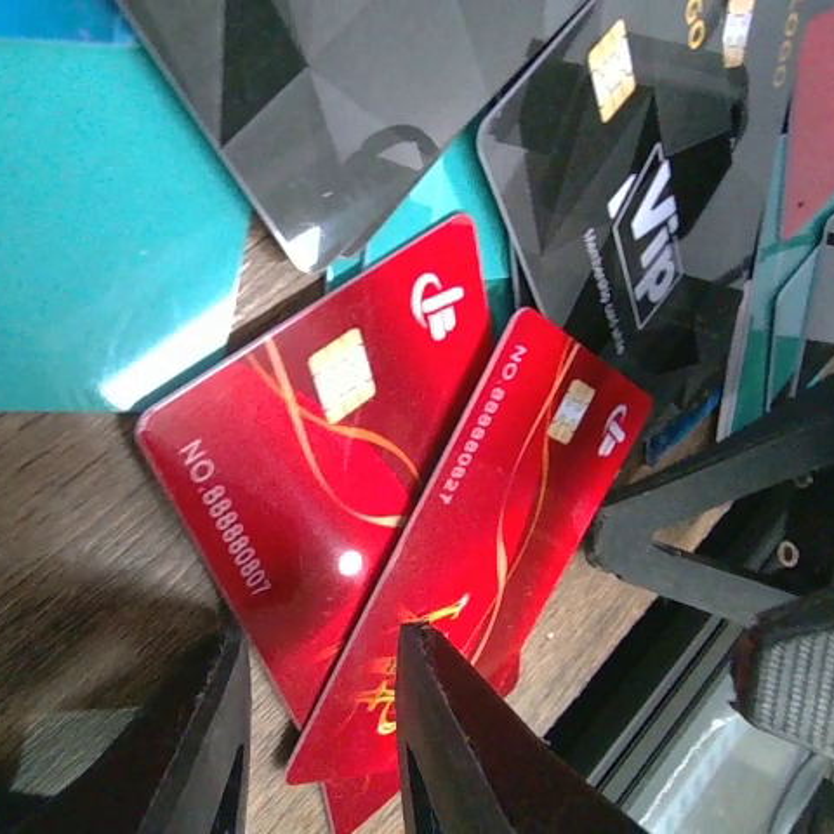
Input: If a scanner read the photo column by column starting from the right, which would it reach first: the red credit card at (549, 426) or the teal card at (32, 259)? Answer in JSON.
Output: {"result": "the red credit card"}
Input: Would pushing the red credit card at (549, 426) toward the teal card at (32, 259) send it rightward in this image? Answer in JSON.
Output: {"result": "no"}
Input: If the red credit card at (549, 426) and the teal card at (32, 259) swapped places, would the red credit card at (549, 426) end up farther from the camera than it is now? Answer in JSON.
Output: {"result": "no"}
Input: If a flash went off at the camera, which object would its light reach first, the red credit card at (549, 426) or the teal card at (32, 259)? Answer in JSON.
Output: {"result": "the teal card"}
